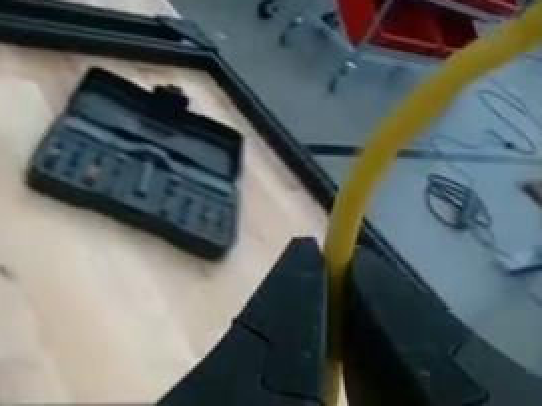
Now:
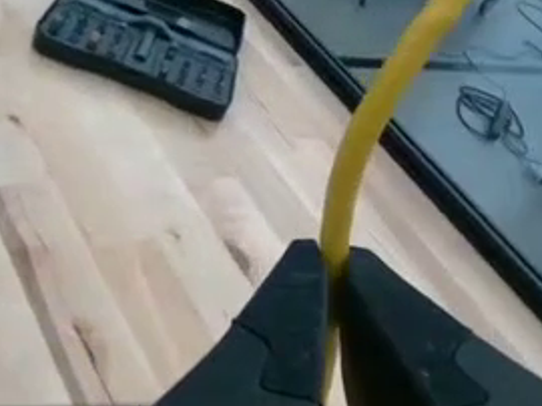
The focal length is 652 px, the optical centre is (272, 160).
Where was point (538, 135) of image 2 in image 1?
[505, 225]
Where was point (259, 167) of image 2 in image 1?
hidden
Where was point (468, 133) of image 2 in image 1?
[437, 223]
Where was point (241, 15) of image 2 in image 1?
[238, 136]
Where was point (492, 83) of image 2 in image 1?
[458, 171]
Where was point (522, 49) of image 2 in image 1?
[485, 137]
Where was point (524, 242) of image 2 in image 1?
[496, 337]
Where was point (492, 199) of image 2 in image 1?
[463, 292]
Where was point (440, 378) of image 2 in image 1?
on the gripper
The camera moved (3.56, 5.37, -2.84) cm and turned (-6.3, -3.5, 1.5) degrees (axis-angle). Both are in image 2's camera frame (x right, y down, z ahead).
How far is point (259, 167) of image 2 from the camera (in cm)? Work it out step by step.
Match in image 1: hidden, so can't triangulate
Estimated depth ≈ 49.7 cm
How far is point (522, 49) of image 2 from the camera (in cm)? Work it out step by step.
Match in image 1: (485, 137)
Lens distortion: small
Corrected for the turn = (485, 137) rotated by (6.3, 3.5, -1.5) degrees = (531, 57)
Parallax in x = 531 − 522 = 9 px, too small to triangulate
Estimated depth ≈ 367.5 cm
